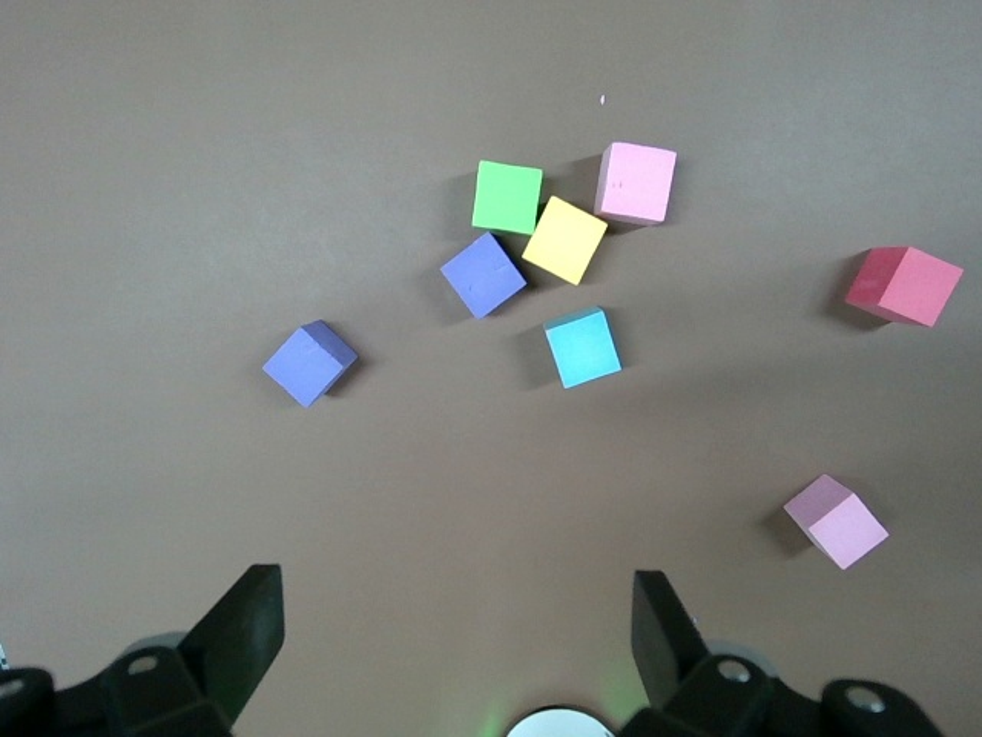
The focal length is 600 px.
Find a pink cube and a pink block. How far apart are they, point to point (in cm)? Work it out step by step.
Pink cube: at (906, 284), depth ≈ 56.3 cm
Pink block: at (635, 172), depth ≈ 54.7 cm
Gap in the image plane ≈ 28.1 cm
Depth gap = 56.3 - 54.7 = 1.6 cm
Distance = √(gap in the image plane² + depth gap²) = √(28.1² + 1.6²) = 28.1 cm
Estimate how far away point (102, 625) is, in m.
0.717
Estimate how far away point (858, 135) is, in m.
0.595
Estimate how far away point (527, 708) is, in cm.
73.1
